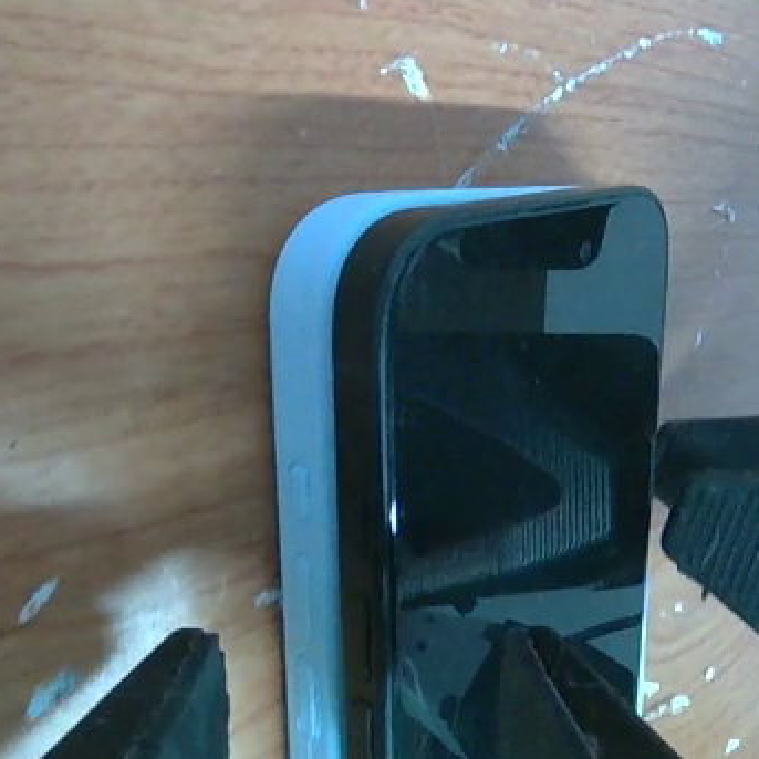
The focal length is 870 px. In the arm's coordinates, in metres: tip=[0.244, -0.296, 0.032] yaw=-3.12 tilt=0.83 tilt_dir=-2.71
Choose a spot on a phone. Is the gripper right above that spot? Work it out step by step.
Phone: at (470, 335)
Spot straight below the gripper: (327, 664)
Gap right in the image ≈ 0.016 m
Gap up in the image ≈ 0.037 m
Image right, in the arm's axes = (cos(yaw), sin(yaw)) = (cos(-3.12), sin(-3.12)) = (-1.000, -0.022)
Image up, in the arm's axes = (-sin(yaw), cos(yaw)) = (0.022, -1.000)
Move = gap right · image right + gap up · image up = 0.016 · (-1.000, -0.022) + 0.037 · (0.022, -1.000) = (-0.015, -0.037) m
Target = tip + move = (0.244, -0.296) + (-0.015, -0.037) = (0.229, -0.333) m
Length of the move = √((-0.015)² + (-0.037)²) = 0.040 m
Lined up (within 0.02 m)? 0.040 ≥ 0.02, so no
